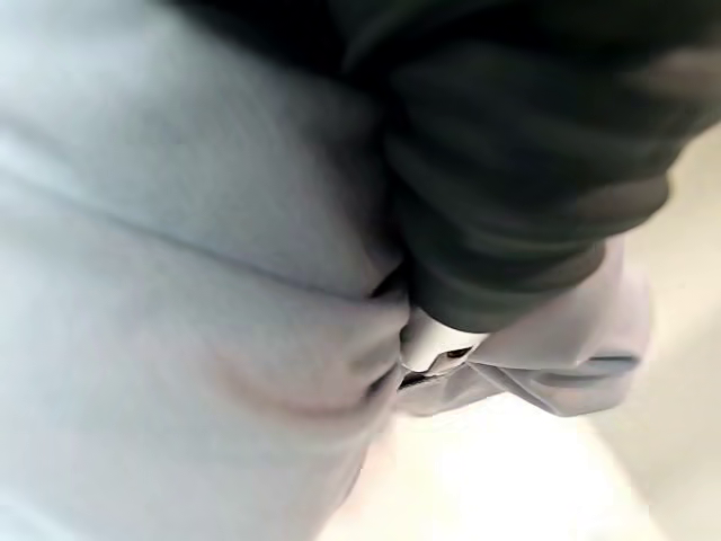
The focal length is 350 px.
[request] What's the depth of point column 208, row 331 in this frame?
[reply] 73 millimeters
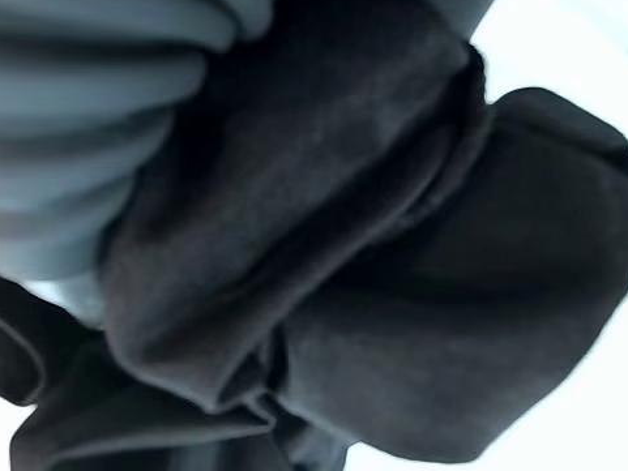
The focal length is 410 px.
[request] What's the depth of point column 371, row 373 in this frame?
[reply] 71 millimeters
